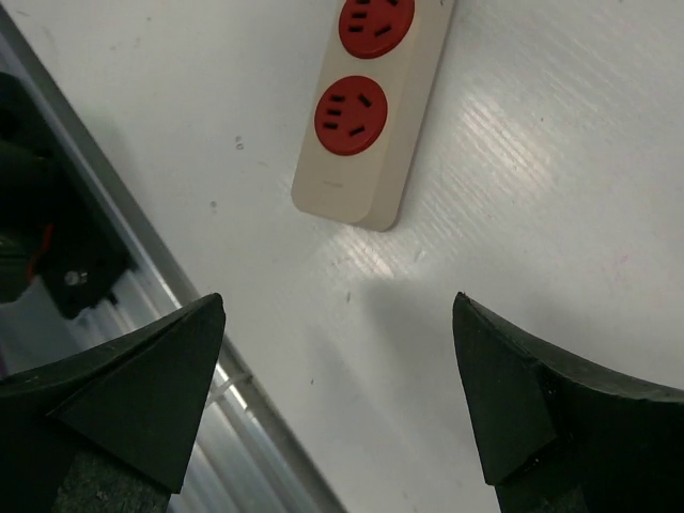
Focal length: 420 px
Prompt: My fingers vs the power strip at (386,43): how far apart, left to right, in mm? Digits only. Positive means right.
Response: +20

